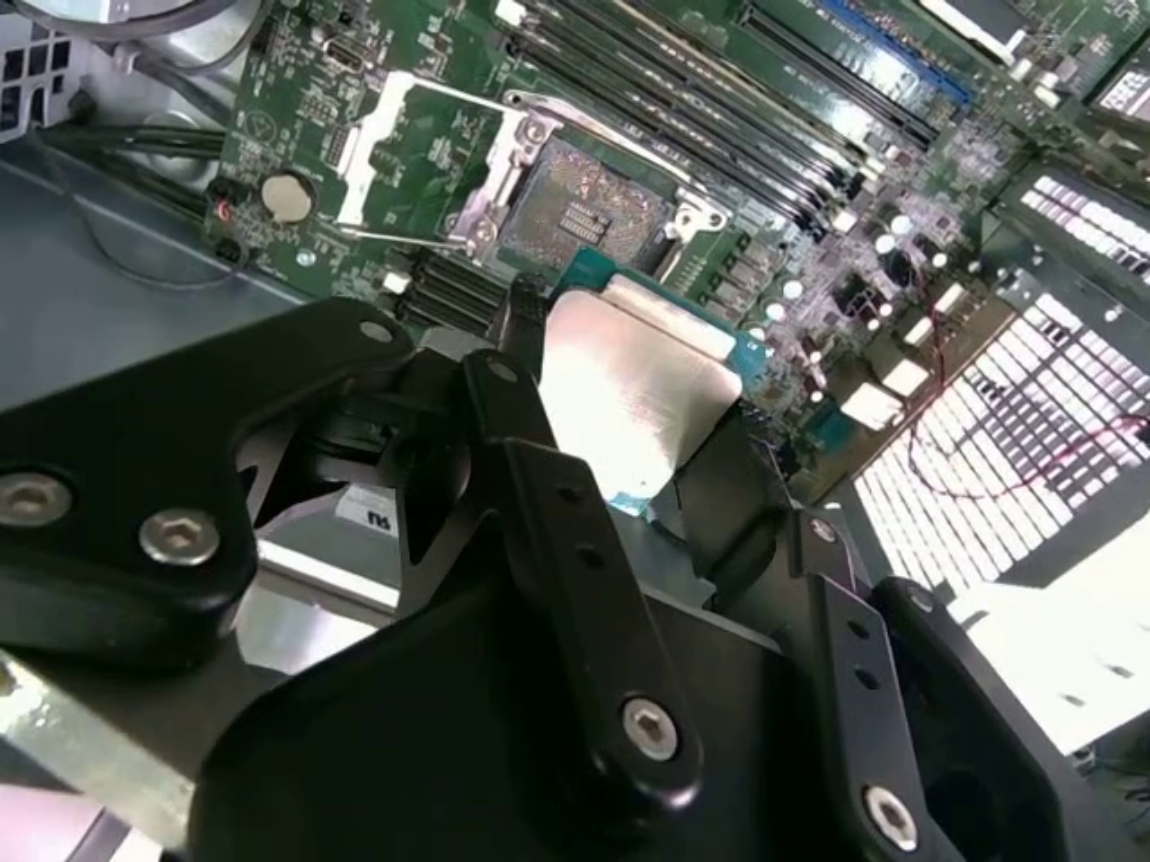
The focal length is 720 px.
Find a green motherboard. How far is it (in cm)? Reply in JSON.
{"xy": [796, 162], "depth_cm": 28.2}
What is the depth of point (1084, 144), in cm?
22.5
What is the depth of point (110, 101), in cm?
29.4
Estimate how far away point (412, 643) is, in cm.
6.7
